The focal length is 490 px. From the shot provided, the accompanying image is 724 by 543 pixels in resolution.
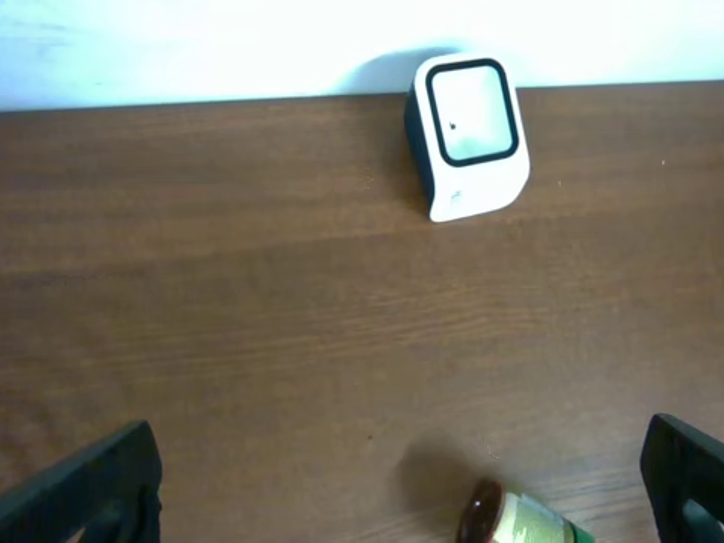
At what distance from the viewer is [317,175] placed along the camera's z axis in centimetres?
46.1

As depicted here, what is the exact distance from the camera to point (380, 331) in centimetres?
42.4

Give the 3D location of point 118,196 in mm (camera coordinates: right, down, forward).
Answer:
(-207, -64, 438)

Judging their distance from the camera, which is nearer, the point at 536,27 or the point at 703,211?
the point at 536,27

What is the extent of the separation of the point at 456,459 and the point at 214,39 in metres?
0.392

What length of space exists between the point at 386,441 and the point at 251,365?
0.414 ft

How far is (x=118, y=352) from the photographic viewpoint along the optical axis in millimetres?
401

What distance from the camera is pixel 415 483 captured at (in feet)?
1.278

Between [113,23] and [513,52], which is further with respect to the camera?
[513,52]

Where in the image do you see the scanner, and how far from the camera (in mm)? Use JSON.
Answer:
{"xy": [469, 136], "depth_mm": 404}

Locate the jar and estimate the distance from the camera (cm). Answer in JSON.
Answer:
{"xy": [515, 518], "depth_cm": 33.3}

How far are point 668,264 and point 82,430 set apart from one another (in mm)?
542

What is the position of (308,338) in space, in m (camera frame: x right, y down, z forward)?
(-0.044, 0.056, 0.417)

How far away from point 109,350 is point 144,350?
0.026 meters

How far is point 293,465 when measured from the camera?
15.22 inches

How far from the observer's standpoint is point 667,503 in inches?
3.20

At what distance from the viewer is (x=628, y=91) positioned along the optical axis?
1.733 ft

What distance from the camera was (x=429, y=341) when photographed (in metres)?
0.425

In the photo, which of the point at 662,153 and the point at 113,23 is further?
the point at 662,153
